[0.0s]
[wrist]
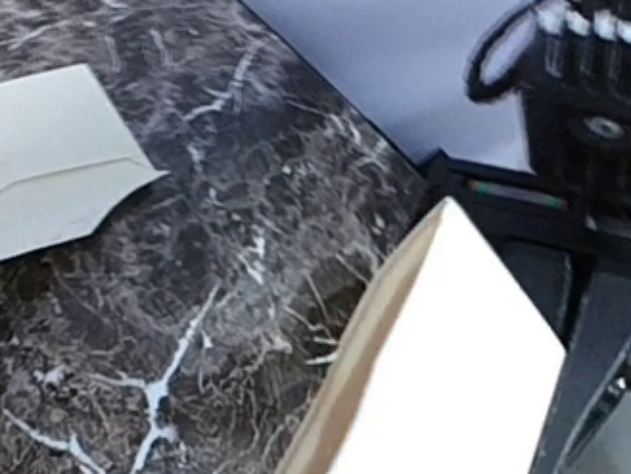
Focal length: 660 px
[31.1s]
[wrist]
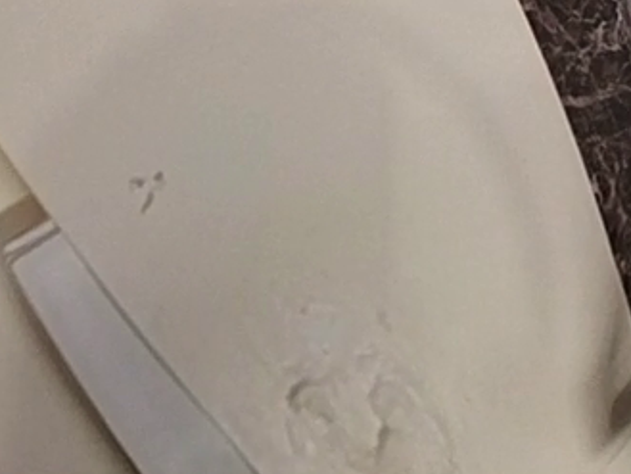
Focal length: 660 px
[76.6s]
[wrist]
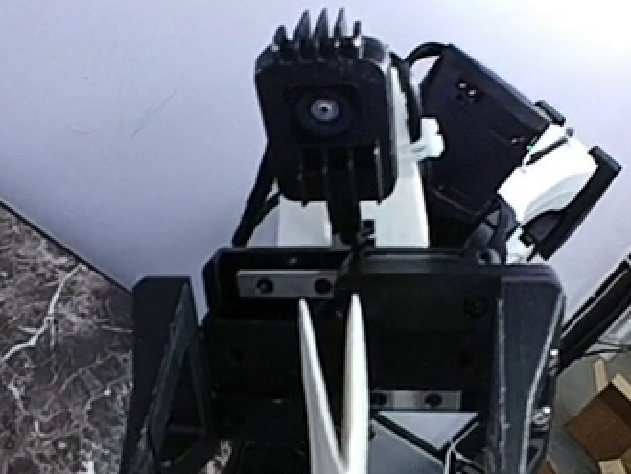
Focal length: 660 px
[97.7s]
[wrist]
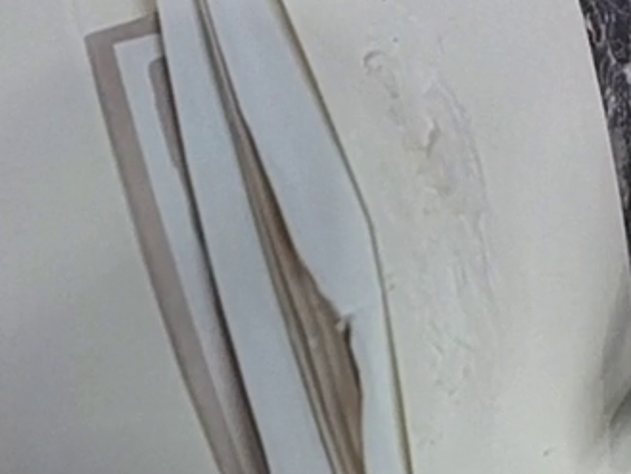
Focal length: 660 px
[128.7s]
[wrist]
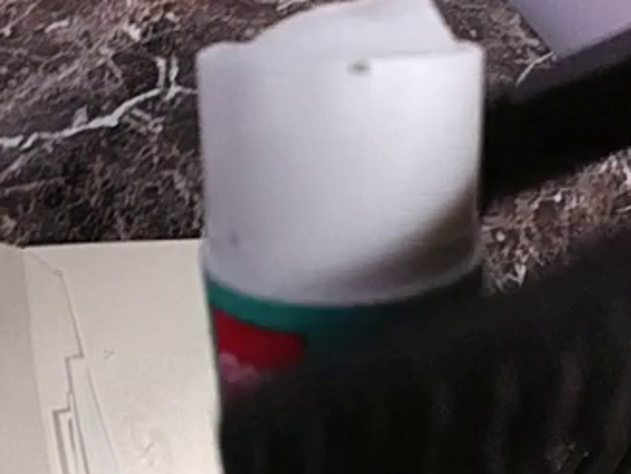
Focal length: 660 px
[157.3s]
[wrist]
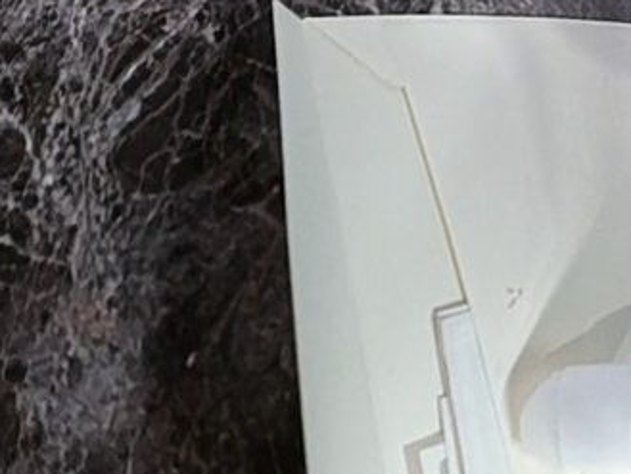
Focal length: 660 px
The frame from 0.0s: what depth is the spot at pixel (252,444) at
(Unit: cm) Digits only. 42.2
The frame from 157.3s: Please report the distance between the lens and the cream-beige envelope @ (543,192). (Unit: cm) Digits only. 12.9
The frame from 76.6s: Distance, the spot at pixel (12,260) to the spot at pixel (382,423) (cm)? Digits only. 48.9
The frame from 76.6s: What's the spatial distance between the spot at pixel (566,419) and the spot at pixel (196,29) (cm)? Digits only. 344.1
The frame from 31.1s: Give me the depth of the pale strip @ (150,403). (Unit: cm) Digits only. 7.7
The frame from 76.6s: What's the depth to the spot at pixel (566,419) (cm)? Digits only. 347.8
